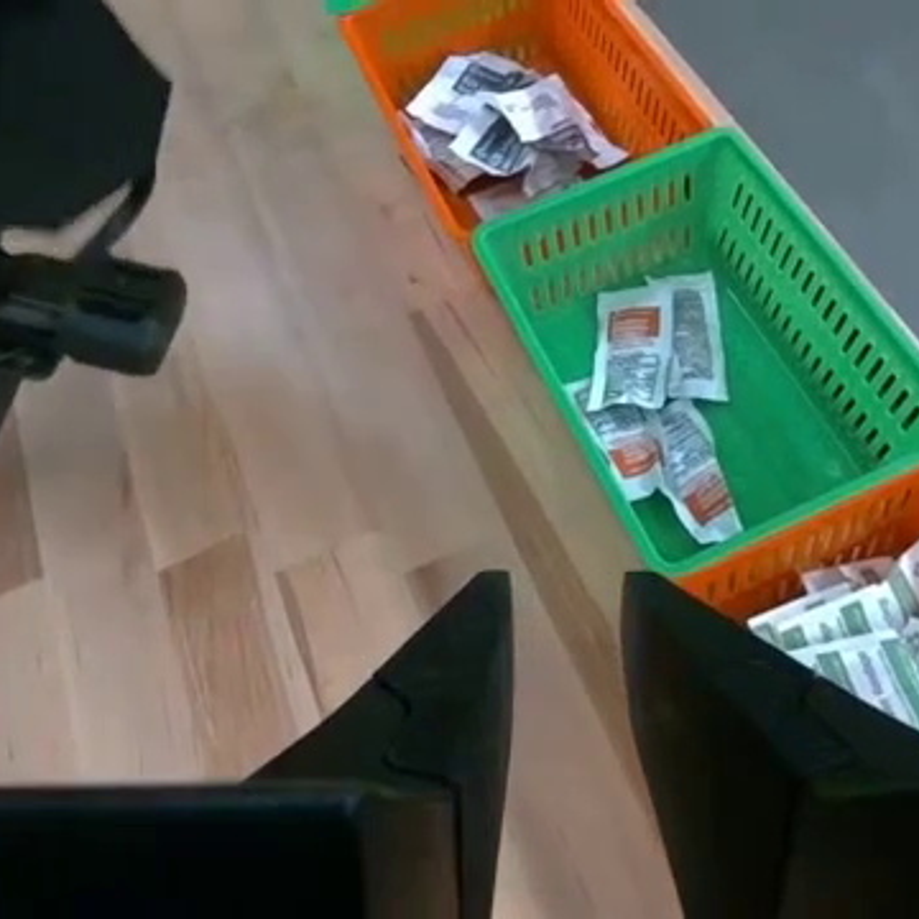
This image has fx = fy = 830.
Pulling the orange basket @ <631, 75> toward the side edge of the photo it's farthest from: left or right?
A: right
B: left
B
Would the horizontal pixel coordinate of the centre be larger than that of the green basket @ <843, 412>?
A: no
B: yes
A
